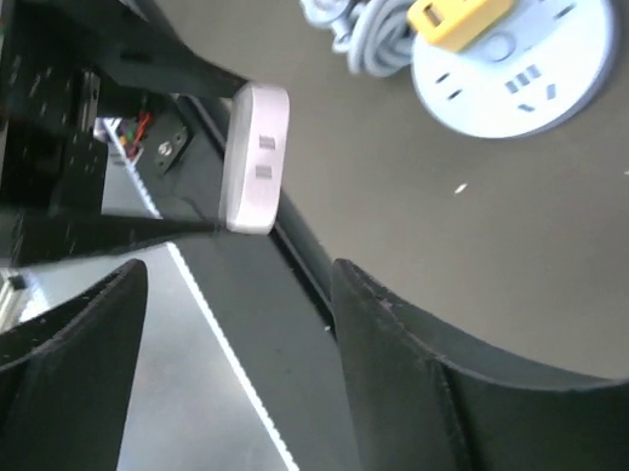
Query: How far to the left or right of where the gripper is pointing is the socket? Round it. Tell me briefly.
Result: That's 15 centimeters to the right.
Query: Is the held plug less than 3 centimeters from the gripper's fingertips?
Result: no
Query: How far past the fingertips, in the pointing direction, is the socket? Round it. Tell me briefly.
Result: 15 centimeters or so.
